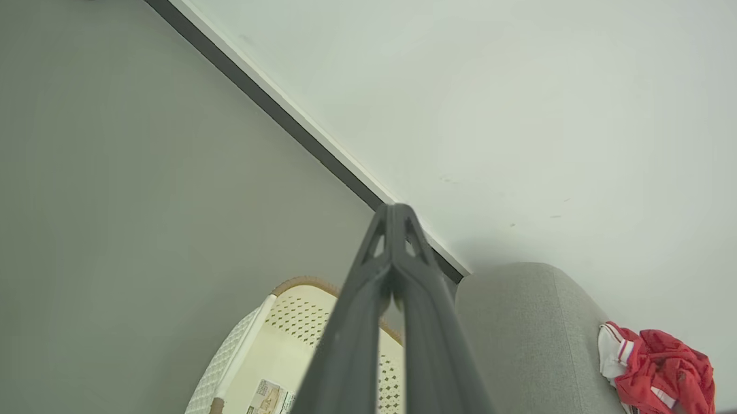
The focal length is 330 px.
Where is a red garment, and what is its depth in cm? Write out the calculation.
Pixel: (669, 366)
Opposite edges: (614, 378), (713, 377)
Size in the image = √((713 - 614)² + (378 - 377)²) = 99 px
True size ≈ 15.0 cm
Depth = focal length × true size / size in the image = 330 × 15.0 / 99 = 50.0 cm
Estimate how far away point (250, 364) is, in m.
0.481
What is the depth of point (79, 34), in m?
0.480
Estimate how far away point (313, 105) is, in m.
0.677
